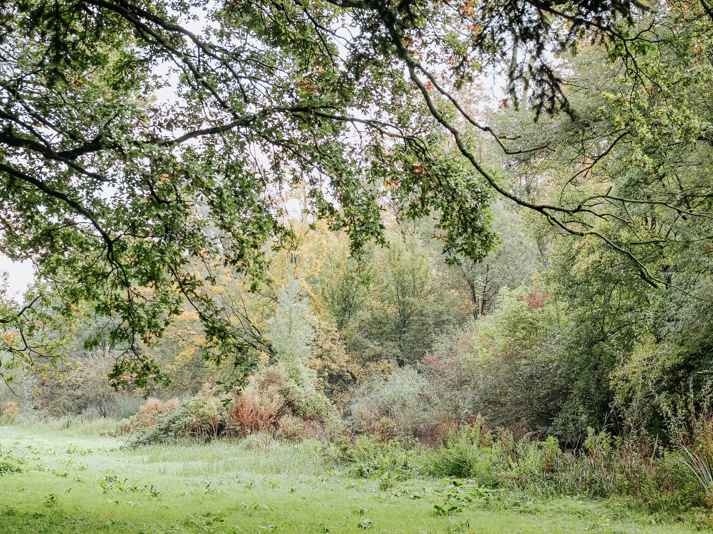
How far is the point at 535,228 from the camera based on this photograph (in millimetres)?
12827

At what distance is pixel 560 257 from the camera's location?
12.1 meters

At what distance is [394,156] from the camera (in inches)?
237

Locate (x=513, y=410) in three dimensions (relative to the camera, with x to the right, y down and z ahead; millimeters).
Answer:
(4033, 3712, 12585)

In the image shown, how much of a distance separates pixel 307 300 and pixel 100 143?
15504 millimetres

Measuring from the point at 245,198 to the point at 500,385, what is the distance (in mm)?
9508

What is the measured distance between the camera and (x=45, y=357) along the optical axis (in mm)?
8010

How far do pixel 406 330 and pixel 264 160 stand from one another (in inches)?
735

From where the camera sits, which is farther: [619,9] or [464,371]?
[464,371]

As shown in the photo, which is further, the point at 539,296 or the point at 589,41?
the point at 539,296

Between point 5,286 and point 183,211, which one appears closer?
point 183,211

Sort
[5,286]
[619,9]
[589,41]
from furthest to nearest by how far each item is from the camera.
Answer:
1. [589,41]
2. [5,286]
3. [619,9]

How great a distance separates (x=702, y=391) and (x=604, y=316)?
10.5 feet

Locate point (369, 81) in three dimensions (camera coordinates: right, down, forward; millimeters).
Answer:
(158, -2300, 6017)

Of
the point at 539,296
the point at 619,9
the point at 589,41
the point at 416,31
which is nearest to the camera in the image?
the point at 619,9

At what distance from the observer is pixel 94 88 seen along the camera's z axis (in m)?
5.16

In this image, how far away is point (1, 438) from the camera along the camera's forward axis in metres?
15.6

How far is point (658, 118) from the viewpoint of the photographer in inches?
243

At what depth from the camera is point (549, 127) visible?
37.0 ft

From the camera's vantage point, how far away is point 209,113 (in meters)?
6.56

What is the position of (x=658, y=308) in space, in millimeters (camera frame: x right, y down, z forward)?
(6017, 838, 9819)

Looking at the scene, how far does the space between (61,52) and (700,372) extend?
31.7 feet

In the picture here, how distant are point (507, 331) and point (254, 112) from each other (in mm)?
10108
